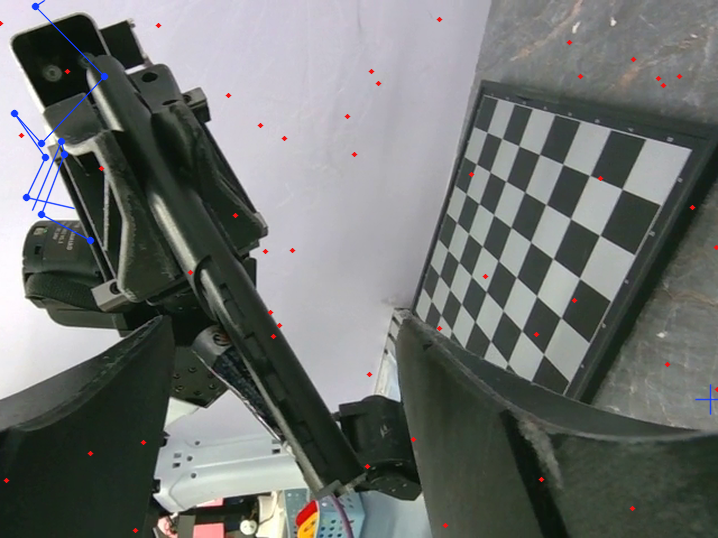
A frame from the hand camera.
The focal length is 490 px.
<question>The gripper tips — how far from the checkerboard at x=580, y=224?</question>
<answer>0.321 m</answer>
